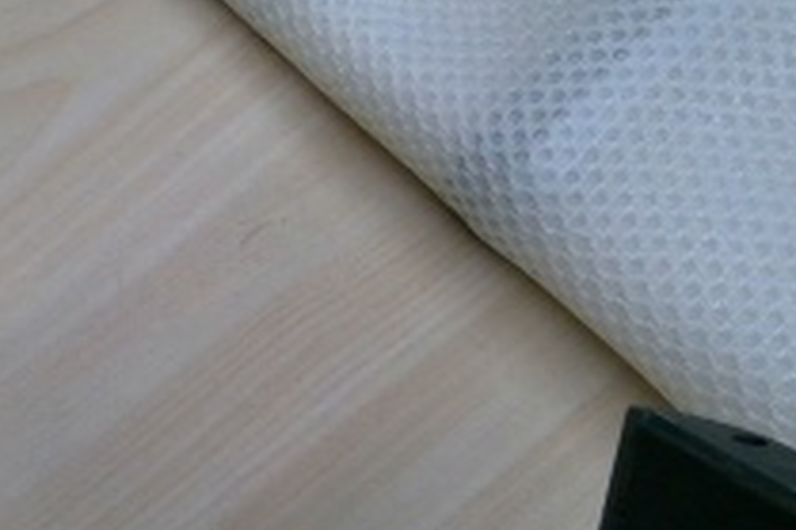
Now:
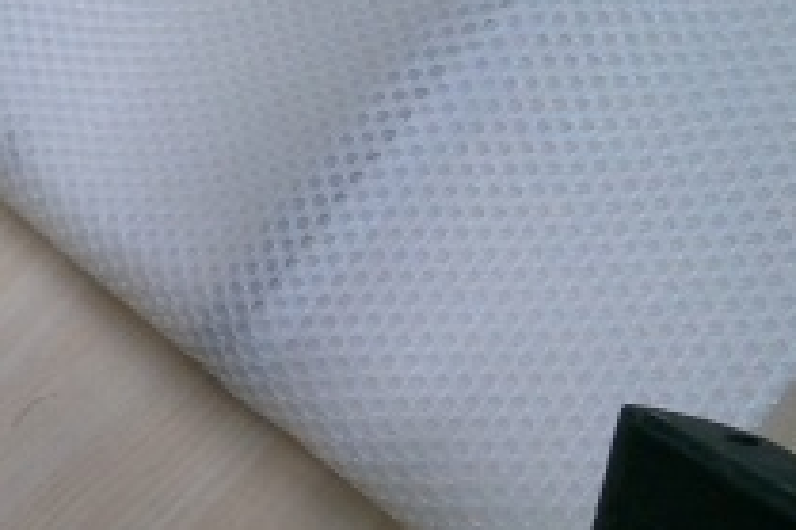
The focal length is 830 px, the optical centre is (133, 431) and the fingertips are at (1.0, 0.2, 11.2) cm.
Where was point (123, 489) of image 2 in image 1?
[352, 317]
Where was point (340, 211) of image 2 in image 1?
[641, 46]
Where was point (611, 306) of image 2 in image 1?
out of view
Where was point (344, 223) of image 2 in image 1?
[644, 58]
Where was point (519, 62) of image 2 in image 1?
out of view
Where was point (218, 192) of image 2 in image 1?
[501, 22]
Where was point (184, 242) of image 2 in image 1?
[456, 69]
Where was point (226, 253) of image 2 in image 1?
[506, 82]
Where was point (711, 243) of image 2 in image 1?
out of view
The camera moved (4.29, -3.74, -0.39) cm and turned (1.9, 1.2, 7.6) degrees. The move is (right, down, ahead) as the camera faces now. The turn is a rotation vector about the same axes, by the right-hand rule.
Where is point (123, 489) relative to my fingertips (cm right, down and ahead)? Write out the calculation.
Same point in image 1: (352, 317)
Lens distortion: small
Without the rotation = (352, 317) rotated by (-1.9, -1.2, -7.6) degrees = (318, 319)
Shift in x = 318 - 123 = 195 px
Pixels from centre = 318 - 133 = 185 px
Depth = (focal length * move right - pixels from centre * move ahead) / shift = (830 * 4.29 - 185 * (-0.39)) / 195 = (3560.7 - (-72.15)) / 195 = 3632.85 / 195 = 18.6 cm
Right of the camera = (x - centre x) * depth / focal length = (123 - 133) * 18.6 / 830 = -0.2 cm
Down from the camera = (y - centre y) * depth / focal length = (489 - 431) * 18.6 / 830 = 1.3 cm
Offset = (right, down, depth) - fingertips = (-0.2, 1.3, 18.6) - (1.0, 0.2, 11.2) = (-1.2, 1.1, 7.4) cm
Would closing now pinch that exact spot? no
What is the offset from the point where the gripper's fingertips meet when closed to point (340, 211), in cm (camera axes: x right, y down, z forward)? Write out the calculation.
Same point in image 1: (641, 46)
Lens distortion: small
Without the rotation = (641, 46) rotated by (-1.9, -1.2, -7.6) degrees = (558, 23)
Shift in x = 558 - 340 = 218 px
Pixels from centre = 558 - 133 = 425 px
Depth = (focal length * move right - pixels from centre * move ahead) / shift = (830 * 4.29 - 425 * (-0.39)) / 218 = (3560.7 - (-165.75)) / 218 = 3726.45 / 218 = 17.1 cm
Right of the camera = (x - centre x) * depth / focal length = (340 - 133) * 17.1 / 830 = 4.3 cm
Down from the camera = (y - centre y) * depth / focal length = (211 - 431) * 17.1 / 830 = -4.5 cm
Offset = (right, down, depth) - fingertips = (4.3, -4.5, 17.1) - (1.0, 0.2, 11.2) = (3.3, -4.7, 5.9) cm
Would closing now pinch that exact spot? no
